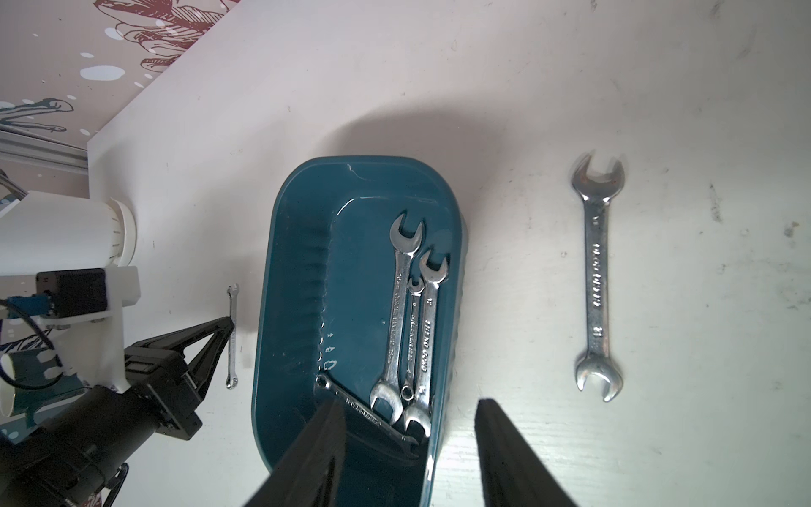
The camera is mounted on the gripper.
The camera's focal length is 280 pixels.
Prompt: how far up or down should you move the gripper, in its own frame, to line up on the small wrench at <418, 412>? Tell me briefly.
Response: Go 13.3 cm down.

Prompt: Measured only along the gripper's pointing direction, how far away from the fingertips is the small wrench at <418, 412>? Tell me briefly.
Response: Approximately 9.6 cm.

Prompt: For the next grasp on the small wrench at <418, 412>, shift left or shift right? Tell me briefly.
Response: I'd say right.

